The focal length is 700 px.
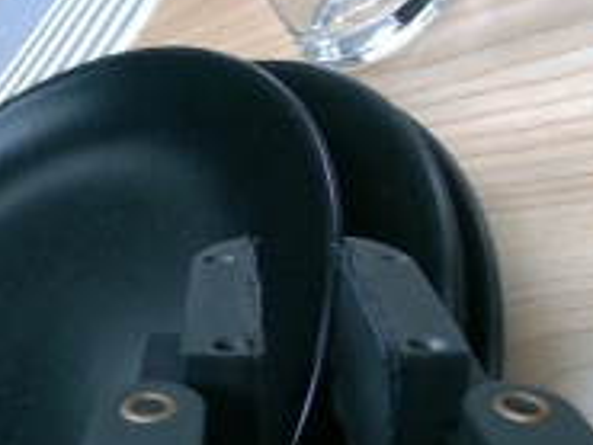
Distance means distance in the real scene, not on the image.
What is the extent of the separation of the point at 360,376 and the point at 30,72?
417 millimetres

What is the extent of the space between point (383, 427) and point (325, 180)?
61mm

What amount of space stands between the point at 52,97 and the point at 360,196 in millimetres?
128

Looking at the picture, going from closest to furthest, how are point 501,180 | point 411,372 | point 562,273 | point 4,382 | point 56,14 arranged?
point 411,372, point 562,273, point 501,180, point 4,382, point 56,14

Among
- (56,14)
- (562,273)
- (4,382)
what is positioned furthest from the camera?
(56,14)

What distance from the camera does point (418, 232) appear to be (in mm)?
122

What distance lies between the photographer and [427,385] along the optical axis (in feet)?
0.245

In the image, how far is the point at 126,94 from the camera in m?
0.214

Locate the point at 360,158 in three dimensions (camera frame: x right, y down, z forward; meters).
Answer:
(0.013, -0.014, 0.152)

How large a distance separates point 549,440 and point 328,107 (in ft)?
0.386

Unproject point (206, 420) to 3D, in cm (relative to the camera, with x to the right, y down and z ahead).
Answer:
(-1.0, 2.2, 7.5)

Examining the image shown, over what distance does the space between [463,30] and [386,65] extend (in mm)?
26

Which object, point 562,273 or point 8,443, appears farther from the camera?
point 8,443

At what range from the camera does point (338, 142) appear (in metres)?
0.164

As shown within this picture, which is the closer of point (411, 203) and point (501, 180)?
point (411, 203)

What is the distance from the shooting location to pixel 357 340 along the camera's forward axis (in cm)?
8.6

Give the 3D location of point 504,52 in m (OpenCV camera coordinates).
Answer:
(0.059, -0.048, 0.207)

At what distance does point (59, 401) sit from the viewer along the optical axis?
187mm

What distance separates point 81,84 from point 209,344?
0.166m

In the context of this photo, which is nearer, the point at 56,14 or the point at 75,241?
the point at 75,241

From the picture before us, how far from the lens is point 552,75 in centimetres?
19.1

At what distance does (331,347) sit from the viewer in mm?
96

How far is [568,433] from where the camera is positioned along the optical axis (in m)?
0.067
